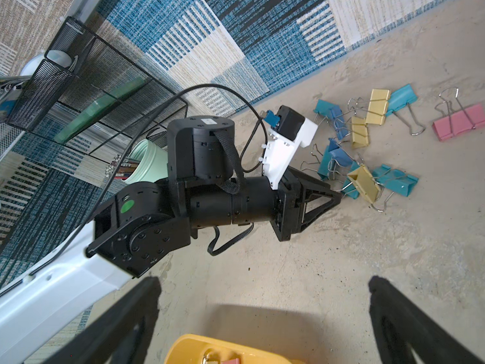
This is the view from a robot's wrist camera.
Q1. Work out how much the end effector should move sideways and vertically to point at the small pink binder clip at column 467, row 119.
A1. 26.0 centimetres to the right; 1.3 centimetres up

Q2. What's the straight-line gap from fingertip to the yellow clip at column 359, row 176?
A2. About 24.1 centimetres

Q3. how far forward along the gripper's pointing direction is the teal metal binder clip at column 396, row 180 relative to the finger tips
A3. About 19.9 centimetres

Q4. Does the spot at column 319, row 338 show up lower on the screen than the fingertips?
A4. Yes

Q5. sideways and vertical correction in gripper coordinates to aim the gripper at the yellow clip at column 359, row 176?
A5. 12.7 centimetres to the right; 5.4 centimetres down

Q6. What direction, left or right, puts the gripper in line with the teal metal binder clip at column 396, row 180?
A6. Right

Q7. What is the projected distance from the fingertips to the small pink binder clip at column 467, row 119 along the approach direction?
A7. About 21.7 centimetres

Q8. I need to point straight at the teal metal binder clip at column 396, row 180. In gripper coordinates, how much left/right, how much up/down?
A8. 17.9 centimetres to the right; 6.1 centimetres down

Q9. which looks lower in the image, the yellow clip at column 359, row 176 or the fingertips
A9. The fingertips

